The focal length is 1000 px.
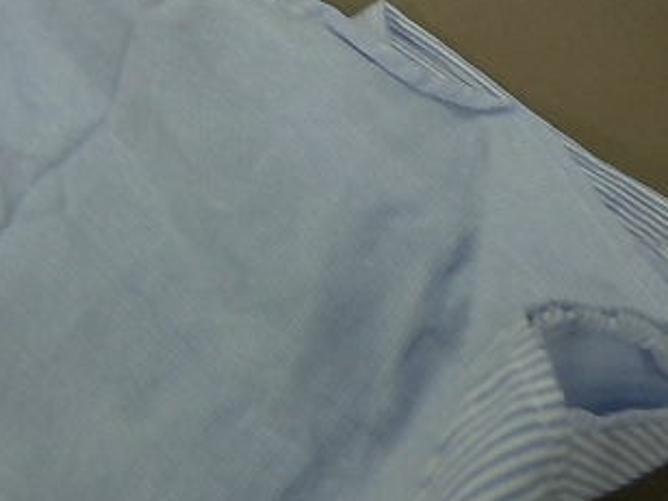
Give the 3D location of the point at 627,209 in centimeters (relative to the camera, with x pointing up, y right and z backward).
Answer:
(1.4, 9.7, -33.0)

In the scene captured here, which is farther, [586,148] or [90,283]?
[90,283]

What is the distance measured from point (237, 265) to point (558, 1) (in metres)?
0.150

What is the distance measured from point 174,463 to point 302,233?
3.49 inches

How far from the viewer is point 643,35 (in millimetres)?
349

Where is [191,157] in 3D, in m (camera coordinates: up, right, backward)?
(0.034, -0.052, -0.369)

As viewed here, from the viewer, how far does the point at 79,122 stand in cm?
38.5

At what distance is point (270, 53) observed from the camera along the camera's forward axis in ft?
1.209

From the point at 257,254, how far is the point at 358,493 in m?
0.087

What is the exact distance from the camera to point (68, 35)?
39.1cm

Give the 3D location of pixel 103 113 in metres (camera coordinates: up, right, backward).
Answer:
(0.053, -0.089, -0.383)

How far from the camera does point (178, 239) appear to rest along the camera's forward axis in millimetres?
364

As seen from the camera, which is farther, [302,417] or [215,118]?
[215,118]

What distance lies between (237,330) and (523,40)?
14.6 centimetres

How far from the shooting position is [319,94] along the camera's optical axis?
1.184ft

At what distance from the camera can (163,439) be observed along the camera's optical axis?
0.350m

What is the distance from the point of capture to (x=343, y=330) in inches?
13.46

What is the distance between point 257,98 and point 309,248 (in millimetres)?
61

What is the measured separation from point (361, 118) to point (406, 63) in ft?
0.086

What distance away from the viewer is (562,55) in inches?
13.94

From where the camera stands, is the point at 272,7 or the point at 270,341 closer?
the point at 270,341
